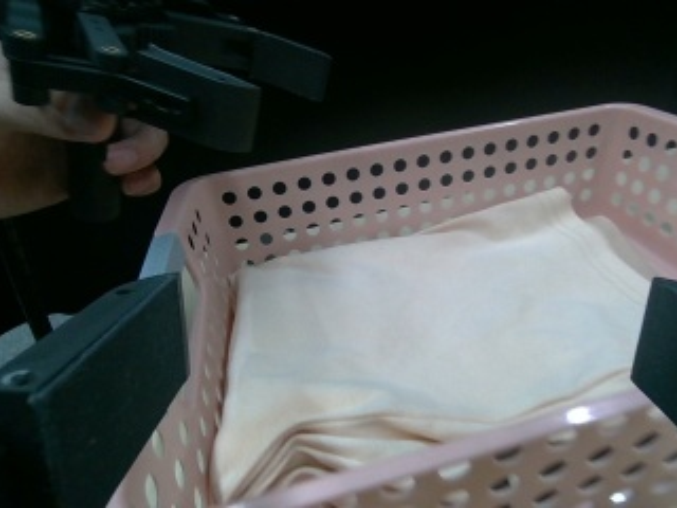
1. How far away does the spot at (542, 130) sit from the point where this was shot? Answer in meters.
0.292
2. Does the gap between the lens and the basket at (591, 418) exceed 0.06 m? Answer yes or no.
Yes
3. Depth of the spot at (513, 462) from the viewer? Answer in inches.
4.7
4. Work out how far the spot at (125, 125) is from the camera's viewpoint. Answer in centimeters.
22.5
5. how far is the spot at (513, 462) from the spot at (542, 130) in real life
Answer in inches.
9.3
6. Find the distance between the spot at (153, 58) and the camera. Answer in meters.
0.154
